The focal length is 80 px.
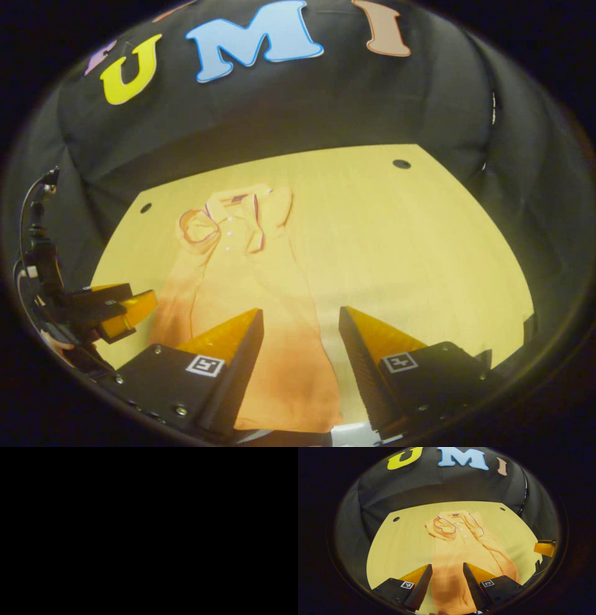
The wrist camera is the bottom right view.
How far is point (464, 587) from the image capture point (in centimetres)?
15.2

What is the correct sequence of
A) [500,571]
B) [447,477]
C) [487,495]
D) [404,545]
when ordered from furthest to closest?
[487,495] > [447,477] > [404,545] > [500,571]

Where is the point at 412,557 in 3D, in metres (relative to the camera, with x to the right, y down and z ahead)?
(-0.126, 0.107, 0.240)

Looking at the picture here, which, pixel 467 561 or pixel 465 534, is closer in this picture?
pixel 467 561

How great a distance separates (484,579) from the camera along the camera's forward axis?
72mm

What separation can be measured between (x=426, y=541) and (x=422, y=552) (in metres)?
0.065

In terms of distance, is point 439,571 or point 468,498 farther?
point 468,498

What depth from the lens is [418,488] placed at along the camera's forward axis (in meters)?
0.460

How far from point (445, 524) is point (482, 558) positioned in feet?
0.777

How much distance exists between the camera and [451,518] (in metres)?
0.410

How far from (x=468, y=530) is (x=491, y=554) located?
0.164 metres

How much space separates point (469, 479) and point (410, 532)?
61.6 centimetres

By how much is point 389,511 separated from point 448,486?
2.030ft

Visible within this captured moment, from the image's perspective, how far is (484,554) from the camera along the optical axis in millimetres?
233

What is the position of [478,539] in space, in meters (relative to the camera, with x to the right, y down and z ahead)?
(0.132, 0.033, 0.286)

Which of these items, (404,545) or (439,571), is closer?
(439,571)

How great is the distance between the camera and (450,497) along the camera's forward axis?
0.557 metres

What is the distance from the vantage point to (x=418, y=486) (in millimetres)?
445

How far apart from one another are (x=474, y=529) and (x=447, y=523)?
127 mm

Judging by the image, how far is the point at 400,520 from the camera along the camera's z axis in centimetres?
43.9

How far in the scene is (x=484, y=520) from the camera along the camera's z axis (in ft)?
1.239

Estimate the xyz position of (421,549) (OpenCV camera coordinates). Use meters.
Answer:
(-0.100, 0.077, 0.268)

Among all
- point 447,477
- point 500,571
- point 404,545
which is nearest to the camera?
point 500,571
